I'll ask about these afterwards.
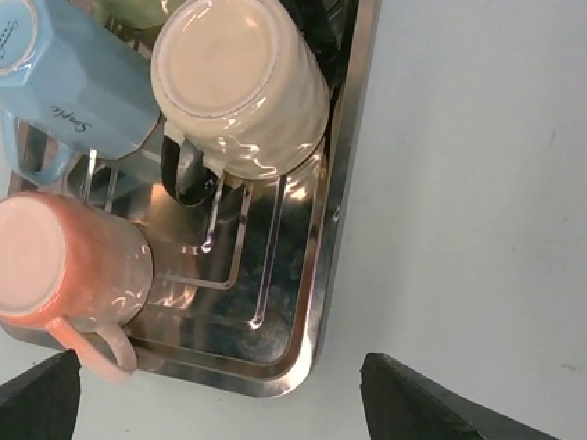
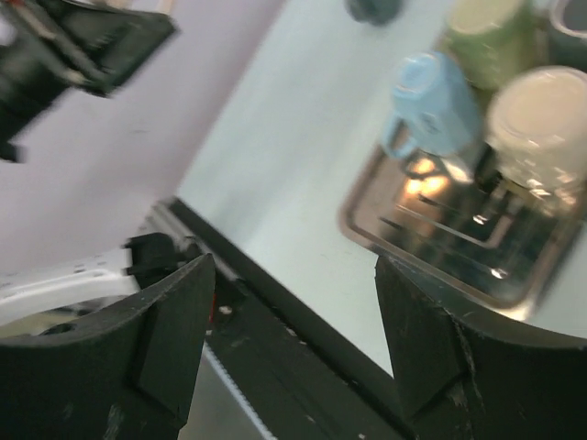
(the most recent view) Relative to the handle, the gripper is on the left.
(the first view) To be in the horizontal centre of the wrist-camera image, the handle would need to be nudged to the right.
